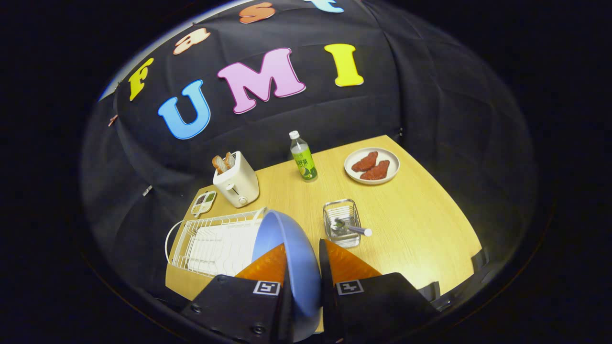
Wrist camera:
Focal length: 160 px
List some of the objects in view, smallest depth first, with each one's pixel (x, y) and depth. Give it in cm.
white wire dish rack: [210, 247]; 41.9 cm
green plastic bottle: [300, 151]; 49.1 cm
colorful foam letter: [276, 65]; 49.5 cm
white toaster: [239, 184]; 51.1 cm
bread slice: [218, 162]; 52.3 cm
bread slice: [229, 162]; 53.2 cm
white plate: [357, 155]; 59.4 cm

